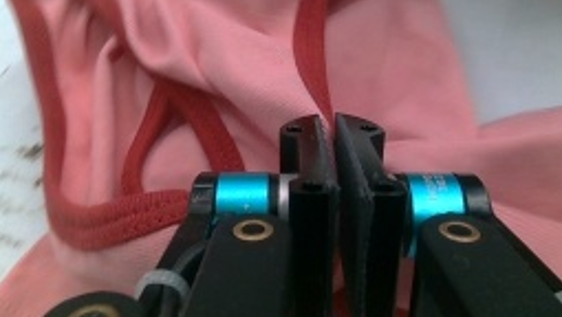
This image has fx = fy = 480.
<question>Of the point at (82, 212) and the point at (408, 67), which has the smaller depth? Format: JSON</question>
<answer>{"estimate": "point at (82, 212)"}</answer>
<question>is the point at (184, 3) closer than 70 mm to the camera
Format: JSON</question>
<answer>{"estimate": false}</answer>
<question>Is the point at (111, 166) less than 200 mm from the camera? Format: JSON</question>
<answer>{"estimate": true}</answer>
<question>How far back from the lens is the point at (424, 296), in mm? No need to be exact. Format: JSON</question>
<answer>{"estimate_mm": 75}</answer>
